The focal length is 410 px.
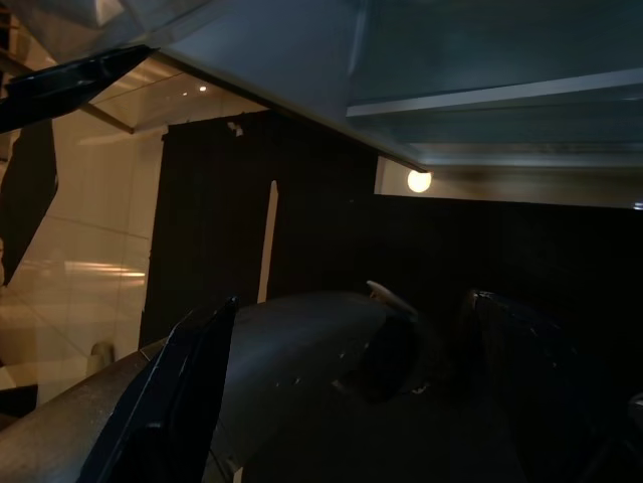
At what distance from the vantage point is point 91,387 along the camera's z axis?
0.726 feet

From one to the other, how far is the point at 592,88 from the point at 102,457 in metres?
0.413

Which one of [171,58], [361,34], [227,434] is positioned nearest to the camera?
[227,434]

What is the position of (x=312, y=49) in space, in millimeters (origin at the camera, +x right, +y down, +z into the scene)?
(-10, -205, 446)

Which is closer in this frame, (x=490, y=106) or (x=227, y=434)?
(x=227, y=434)

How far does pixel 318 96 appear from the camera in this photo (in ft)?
1.574

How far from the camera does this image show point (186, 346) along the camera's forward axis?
0.082 metres

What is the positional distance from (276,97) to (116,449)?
42.6 centimetres

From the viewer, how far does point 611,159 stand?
1.783ft

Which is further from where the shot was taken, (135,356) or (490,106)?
(490,106)

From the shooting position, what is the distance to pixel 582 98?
36.4 centimetres

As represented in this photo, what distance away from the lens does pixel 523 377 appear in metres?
0.086

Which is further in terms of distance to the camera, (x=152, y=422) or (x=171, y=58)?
(x=171, y=58)

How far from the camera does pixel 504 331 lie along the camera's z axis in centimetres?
9.6

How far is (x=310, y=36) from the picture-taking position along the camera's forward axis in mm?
438

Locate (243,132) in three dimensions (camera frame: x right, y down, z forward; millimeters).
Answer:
(-243, -324, 1262)

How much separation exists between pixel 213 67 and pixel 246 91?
0.159 ft

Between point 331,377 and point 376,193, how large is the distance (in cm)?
60.8

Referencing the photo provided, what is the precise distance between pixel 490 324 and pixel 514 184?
69.1 centimetres

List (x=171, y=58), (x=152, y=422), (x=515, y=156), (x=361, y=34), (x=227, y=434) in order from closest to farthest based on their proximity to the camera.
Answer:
(x=152, y=422), (x=227, y=434), (x=171, y=58), (x=361, y=34), (x=515, y=156)

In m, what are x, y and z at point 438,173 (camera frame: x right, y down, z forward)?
(0.228, -0.123, 0.795)

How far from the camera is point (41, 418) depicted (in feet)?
0.665

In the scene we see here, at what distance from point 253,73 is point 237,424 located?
0.324 m
